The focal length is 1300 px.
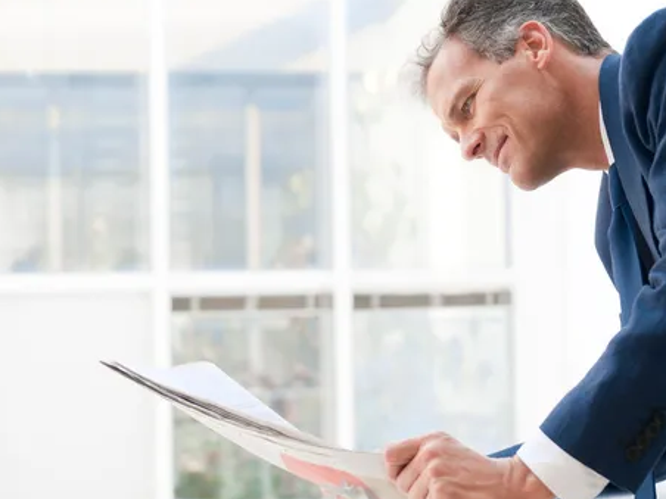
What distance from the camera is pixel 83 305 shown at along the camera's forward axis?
17.0ft

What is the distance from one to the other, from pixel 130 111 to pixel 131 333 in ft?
2.95

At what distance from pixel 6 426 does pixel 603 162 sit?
12.9 ft

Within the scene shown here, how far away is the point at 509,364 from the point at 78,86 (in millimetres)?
2161

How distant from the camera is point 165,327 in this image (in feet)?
17.0

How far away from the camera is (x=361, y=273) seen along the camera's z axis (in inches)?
213

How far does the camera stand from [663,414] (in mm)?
1161

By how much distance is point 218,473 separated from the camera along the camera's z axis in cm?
527

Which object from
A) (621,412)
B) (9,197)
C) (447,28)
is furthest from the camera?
(9,197)

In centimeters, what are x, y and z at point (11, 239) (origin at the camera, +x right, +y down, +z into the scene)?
(-127, -4, 515)

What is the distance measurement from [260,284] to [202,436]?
657 millimetres

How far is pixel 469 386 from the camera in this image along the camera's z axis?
558 centimetres

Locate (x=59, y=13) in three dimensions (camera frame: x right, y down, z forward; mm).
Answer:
(-1087, -938, 5183)

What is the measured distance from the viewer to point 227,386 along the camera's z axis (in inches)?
58.0

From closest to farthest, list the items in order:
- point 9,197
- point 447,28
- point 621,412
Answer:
point 621,412 < point 447,28 < point 9,197

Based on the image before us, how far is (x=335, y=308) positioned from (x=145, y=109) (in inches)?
44.2

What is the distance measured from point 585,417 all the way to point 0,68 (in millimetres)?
4353

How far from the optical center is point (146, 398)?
5.19 m

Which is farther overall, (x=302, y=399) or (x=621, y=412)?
(x=302, y=399)

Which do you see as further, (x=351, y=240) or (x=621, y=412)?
(x=351, y=240)

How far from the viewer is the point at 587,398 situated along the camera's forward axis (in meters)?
1.18

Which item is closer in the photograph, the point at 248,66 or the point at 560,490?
the point at 560,490

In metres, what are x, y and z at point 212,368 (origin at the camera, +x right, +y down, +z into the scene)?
(-0.14, 0.14, 1.52)
